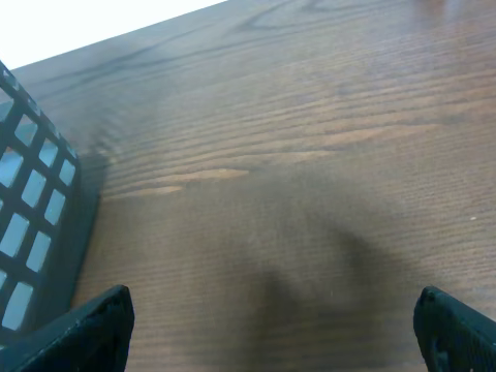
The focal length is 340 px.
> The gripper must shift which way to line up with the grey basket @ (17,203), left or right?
left
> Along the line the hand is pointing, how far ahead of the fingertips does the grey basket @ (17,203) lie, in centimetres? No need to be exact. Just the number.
11
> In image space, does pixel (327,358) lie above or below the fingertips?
below
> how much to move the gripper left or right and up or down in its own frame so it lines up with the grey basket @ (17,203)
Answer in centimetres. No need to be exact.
left 16, down 3
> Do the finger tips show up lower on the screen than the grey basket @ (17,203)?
yes
